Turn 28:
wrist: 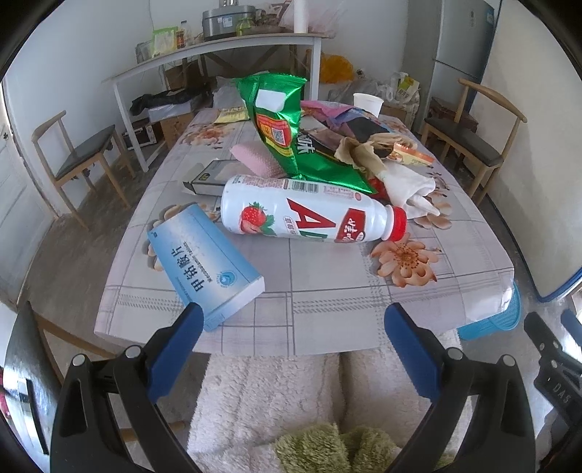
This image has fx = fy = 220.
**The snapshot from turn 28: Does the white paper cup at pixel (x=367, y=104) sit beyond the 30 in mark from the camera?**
No

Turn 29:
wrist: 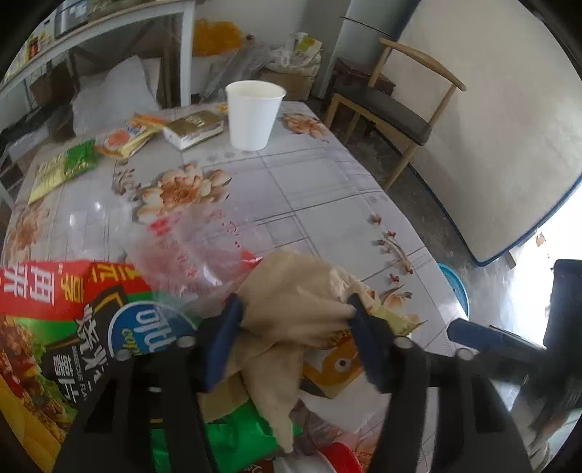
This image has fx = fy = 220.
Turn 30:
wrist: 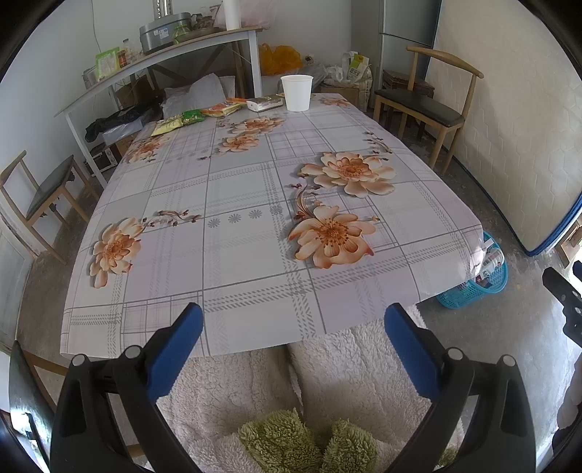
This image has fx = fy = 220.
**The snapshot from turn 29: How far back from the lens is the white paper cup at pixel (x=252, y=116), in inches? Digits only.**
9.1

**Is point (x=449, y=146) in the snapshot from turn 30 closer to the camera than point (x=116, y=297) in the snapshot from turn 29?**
No

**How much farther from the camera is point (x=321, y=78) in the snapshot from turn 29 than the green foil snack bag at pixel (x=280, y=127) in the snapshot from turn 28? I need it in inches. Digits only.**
43.0

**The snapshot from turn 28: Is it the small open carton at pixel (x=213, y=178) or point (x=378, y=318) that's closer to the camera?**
point (x=378, y=318)

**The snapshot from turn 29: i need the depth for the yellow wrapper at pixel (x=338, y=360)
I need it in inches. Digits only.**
4.0

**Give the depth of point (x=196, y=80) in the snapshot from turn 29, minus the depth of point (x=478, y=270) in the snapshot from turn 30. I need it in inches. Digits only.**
32.7

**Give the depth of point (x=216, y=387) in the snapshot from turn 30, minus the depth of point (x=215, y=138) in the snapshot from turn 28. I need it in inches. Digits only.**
-9.8

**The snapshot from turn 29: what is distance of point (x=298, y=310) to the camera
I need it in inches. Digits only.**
4.0

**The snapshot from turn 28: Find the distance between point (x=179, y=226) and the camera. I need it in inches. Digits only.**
8.7

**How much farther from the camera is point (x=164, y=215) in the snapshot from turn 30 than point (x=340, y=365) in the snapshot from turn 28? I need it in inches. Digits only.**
1.7

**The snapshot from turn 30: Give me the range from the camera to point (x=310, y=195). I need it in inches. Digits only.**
10.3

